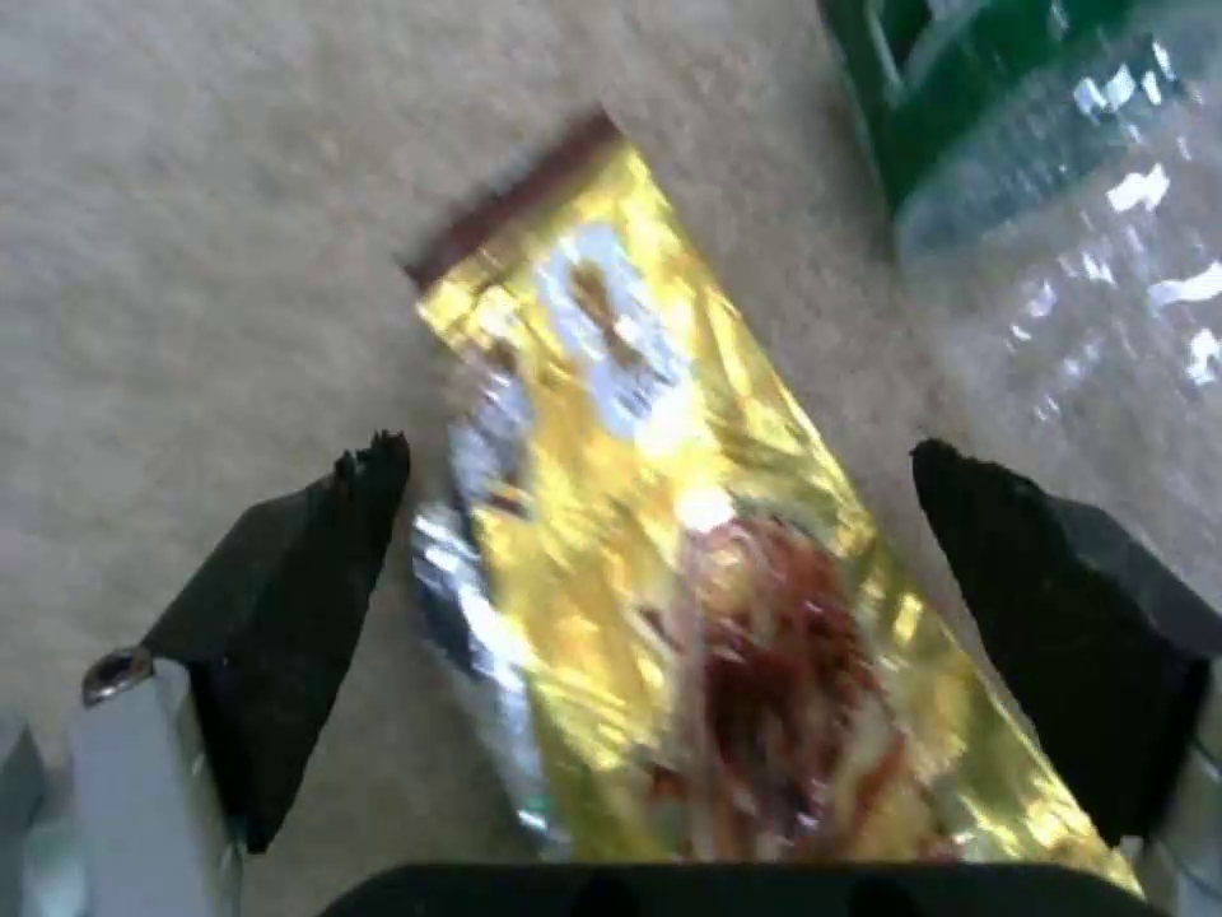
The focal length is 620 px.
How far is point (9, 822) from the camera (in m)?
0.06
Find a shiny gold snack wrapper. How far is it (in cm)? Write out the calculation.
Pixel: (656, 428)
Opposite edges: (533, 731), (861, 505)
Apparent size = sqrt((861 - 533)**2 + (731 - 505)**2) = 398 px
Real size ~ 6.3 cm
Distance from the camera = focal length * real size / apparent size = 620 * 6.3 / 398 = 9.8 cm
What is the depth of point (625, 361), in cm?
10.9
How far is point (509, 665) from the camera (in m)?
0.10
